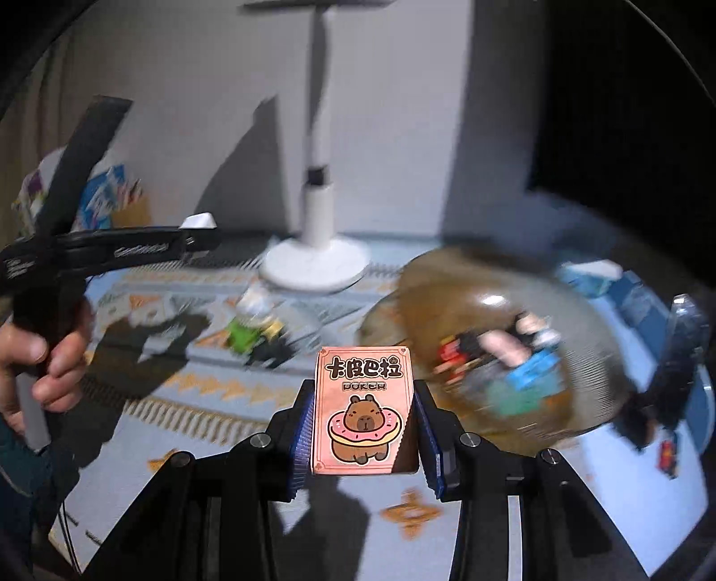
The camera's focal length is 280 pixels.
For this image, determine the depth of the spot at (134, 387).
Its depth is about 8 in.

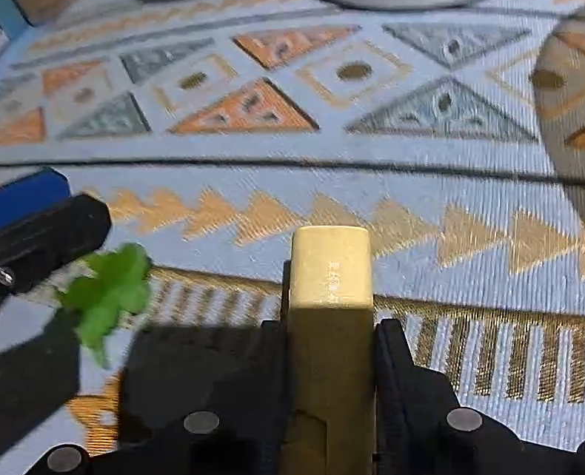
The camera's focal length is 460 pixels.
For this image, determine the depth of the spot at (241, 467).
Its depth is about 3 in.

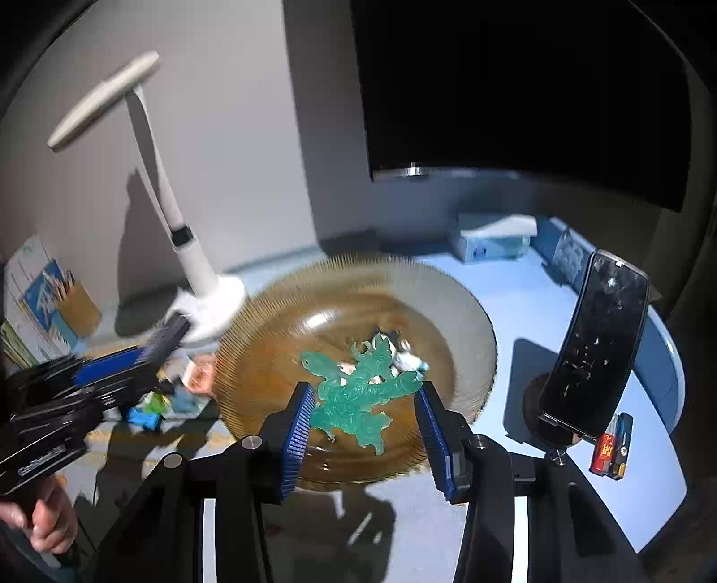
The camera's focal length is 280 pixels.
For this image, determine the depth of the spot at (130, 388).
Its depth is about 4 in.

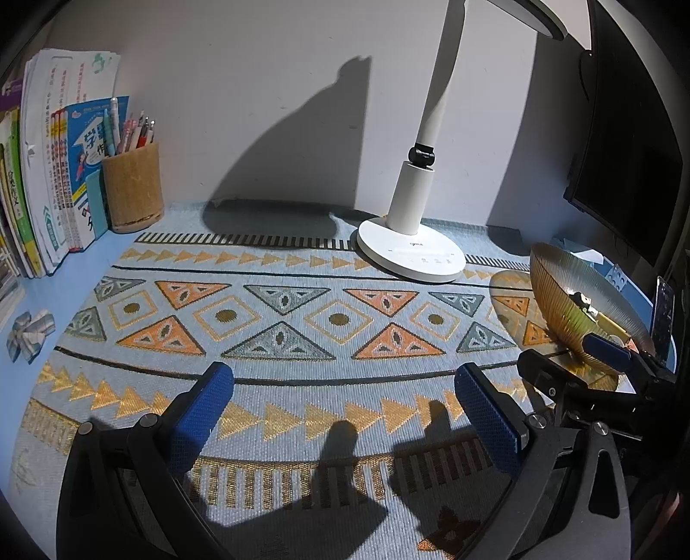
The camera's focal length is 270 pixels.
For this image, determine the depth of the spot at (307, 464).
Its depth is about 5 in.

